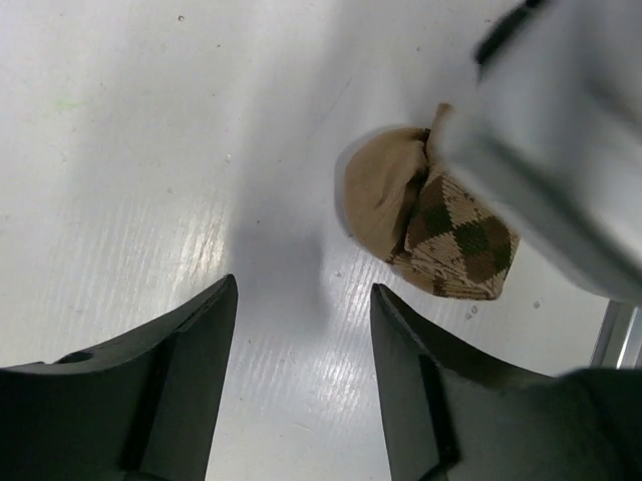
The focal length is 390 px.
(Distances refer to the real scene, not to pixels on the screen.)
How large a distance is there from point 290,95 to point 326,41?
0.035m

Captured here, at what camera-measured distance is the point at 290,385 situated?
0.710ft

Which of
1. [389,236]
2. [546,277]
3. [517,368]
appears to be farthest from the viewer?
[546,277]

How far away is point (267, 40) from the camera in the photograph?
0.202 meters

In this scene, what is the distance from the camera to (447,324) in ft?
0.736

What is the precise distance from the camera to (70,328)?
0.201m

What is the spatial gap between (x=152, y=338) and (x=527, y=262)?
0.694ft

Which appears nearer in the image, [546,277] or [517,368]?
[517,368]

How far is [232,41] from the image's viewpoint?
0.657 feet

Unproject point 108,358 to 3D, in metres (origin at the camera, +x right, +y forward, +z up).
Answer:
(-0.040, 0.074, -0.022)

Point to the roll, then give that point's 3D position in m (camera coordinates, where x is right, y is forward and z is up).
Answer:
[436,228], at (0.050, 0.168, 0.006)

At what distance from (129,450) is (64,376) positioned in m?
0.026

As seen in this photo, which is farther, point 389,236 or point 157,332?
point 389,236

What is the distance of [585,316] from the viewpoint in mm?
234

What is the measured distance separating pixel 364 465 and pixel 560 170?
0.228 metres

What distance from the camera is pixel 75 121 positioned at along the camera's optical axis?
19.5 cm

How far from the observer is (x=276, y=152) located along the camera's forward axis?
207mm

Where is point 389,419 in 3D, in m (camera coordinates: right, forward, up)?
(0.020, 0.109, -0.049)
